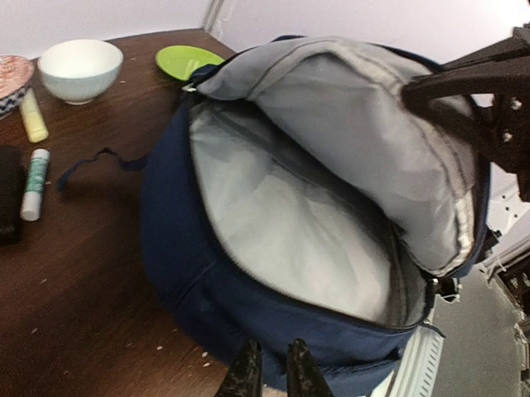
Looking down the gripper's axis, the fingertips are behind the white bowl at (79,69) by thirty centimetres.
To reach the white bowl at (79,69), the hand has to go left.
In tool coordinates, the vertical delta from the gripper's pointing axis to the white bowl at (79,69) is fourteen centimetres up.
